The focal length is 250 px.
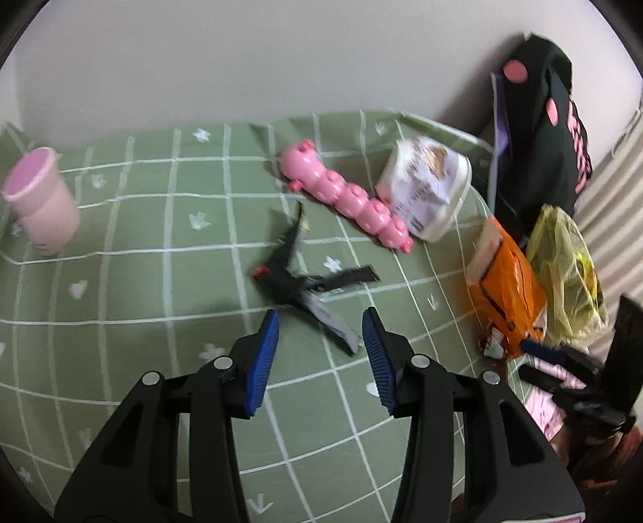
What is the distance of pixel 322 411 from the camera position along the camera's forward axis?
0.433 feet

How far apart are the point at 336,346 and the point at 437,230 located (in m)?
0.157

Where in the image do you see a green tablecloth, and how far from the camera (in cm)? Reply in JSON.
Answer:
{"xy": [132, 225], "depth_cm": 14.2}

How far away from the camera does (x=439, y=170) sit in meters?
0.205

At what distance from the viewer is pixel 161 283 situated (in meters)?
0.134

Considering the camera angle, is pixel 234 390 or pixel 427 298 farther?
pixel 427 298

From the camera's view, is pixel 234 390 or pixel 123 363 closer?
pixel 234 390

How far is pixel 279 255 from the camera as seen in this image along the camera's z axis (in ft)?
0.574

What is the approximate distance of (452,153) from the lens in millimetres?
205

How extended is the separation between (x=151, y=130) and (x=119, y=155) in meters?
0.040

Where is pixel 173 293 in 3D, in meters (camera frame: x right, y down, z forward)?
(-0.090, 0.022, 0.135)

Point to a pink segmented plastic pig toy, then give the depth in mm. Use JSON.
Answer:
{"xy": [345, 197], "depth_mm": 209}

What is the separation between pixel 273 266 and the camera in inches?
6.58

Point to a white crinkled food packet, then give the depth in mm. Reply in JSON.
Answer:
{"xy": [426, 189], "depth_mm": 210}

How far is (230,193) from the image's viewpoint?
0.623ft

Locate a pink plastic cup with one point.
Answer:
(40, 201)

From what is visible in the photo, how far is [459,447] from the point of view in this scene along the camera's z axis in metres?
0.141

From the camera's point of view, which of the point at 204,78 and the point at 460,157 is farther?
the point at 460,157

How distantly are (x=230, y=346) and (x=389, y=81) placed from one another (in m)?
0.293

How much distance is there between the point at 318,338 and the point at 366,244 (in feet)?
0.322

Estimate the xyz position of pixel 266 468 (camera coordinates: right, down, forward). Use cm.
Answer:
(-3.0, 12.0, 10.1)
